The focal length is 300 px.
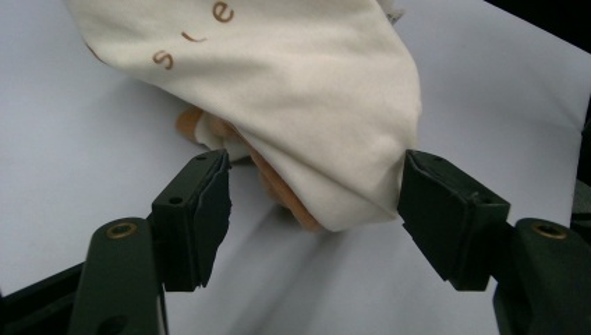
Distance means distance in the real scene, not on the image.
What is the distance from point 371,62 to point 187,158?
0.288ft

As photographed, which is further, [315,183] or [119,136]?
[119,136]

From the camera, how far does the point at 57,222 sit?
0.112m

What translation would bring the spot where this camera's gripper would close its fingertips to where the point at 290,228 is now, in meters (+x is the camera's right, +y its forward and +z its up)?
(-0.012, 0.018, -0.019)

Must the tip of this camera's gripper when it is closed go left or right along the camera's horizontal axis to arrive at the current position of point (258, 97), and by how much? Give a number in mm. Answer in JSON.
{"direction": "left", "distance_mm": 21}

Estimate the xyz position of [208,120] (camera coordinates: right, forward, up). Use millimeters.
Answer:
(-36, 126, 20)

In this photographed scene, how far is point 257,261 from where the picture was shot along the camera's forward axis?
121 millimetres

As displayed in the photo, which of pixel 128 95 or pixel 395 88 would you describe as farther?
pixel 128 95

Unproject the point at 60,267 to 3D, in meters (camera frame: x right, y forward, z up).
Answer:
(-0.082, 0.105, -0.035)

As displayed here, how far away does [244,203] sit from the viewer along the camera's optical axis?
0.437ft

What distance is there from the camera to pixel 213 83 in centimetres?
9.8

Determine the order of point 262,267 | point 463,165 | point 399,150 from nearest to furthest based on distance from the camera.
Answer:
1. point 399,150
2. point 262,267
3. point 463,165

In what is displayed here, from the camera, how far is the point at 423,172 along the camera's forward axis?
0.084 metres

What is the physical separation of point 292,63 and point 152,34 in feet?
0.158

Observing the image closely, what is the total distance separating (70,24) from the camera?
0.168 meters

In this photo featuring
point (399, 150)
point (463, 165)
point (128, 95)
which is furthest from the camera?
point (463, 165)

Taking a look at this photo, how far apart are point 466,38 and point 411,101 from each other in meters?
0.221

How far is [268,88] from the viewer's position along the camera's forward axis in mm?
93

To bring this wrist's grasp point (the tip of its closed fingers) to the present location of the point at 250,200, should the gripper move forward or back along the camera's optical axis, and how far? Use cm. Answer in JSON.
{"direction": "forward", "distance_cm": 2.1}

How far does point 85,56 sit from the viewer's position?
15.8 cm

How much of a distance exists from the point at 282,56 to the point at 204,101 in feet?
0.097

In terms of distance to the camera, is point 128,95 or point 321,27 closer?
point 321,27

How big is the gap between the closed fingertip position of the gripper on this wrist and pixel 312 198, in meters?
0.017

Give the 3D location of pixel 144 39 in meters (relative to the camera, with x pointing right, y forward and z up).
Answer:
(-0.050, 0.100, 0.043)

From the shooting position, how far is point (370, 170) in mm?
96

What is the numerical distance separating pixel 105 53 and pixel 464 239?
0.124m

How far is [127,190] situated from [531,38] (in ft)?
1.228
